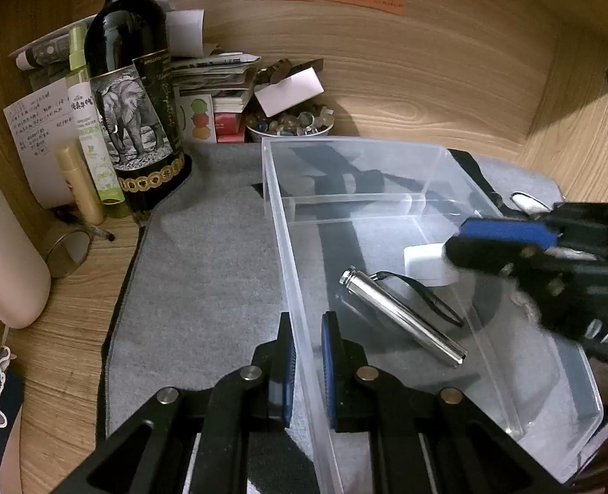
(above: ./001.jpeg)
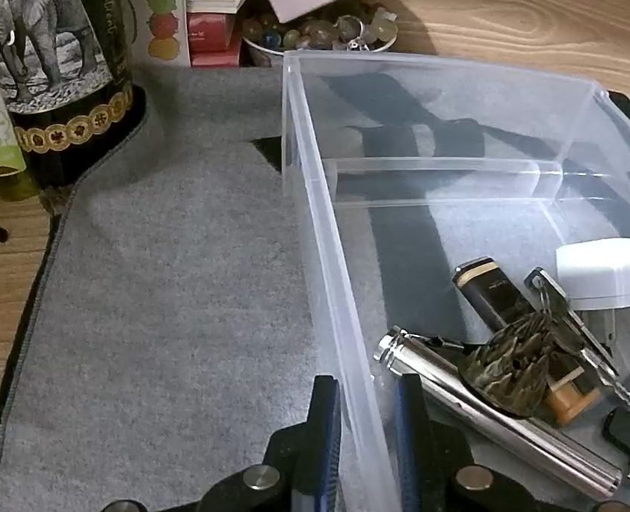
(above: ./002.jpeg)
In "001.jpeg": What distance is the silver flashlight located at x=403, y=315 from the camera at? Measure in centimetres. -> 16.4
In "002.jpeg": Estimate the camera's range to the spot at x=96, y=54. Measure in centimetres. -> 16.9
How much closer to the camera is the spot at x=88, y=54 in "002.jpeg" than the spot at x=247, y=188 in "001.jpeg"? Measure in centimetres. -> 8.3
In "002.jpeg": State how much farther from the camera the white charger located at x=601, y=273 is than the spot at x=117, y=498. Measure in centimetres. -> 3.2
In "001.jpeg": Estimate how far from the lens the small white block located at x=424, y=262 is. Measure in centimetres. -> 17.9
